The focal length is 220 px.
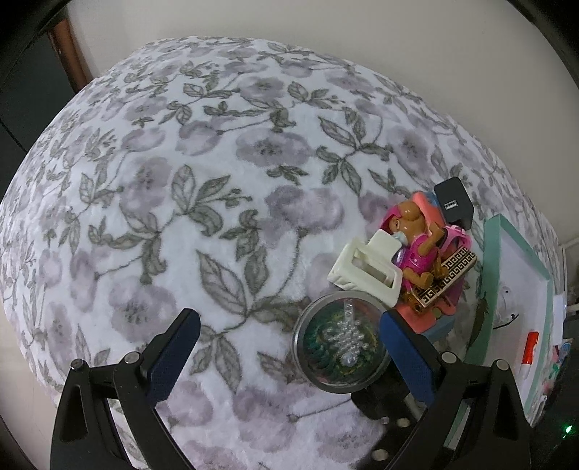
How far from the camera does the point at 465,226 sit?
0.536 ft

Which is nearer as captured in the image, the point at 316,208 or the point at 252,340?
the point at 252,340

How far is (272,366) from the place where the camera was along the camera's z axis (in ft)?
0.489

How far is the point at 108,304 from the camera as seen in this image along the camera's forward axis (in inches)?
5.78

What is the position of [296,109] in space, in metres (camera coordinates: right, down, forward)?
(0.009, -0.166, 0.229)

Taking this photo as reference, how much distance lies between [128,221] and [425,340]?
24.1cm

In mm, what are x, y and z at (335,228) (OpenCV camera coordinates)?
(40, -17, 186)

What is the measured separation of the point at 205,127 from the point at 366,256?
0.214 meters

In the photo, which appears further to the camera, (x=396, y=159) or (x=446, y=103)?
(x=446, y=103)

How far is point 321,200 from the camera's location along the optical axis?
0.193 meters

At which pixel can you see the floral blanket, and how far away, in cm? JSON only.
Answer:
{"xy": [181, 181], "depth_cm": 18.7}

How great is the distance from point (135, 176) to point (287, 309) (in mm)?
202

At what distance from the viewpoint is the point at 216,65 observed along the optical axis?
25.7 centimetres

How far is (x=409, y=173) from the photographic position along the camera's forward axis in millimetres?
216

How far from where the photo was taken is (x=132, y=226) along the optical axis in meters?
0.170

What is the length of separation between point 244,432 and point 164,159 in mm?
264

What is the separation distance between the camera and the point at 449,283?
5.56 inches

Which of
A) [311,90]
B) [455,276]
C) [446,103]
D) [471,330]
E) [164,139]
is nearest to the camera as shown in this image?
[455,276]
